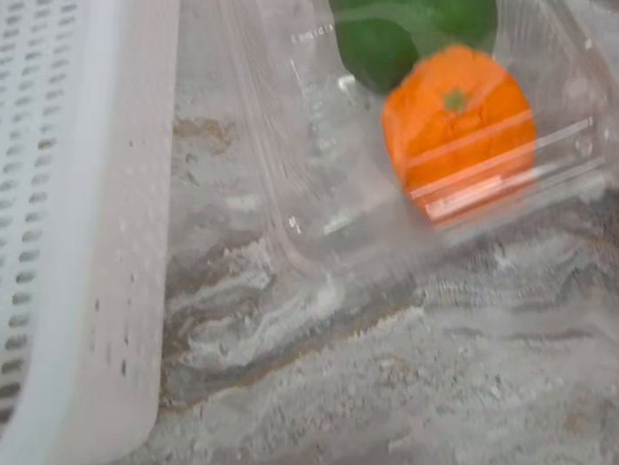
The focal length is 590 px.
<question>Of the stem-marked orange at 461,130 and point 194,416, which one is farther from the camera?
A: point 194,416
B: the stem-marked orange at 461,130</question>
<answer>A: point 194,416</answer>
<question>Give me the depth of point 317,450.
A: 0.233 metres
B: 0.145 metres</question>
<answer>A: 0.233 metres</answer>
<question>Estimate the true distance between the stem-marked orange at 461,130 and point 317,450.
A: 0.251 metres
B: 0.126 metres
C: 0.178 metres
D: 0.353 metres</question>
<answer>B: 0.126 metres</answer>
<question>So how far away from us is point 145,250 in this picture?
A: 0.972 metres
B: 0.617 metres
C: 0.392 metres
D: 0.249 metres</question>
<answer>D: 0.249 metres</answer>
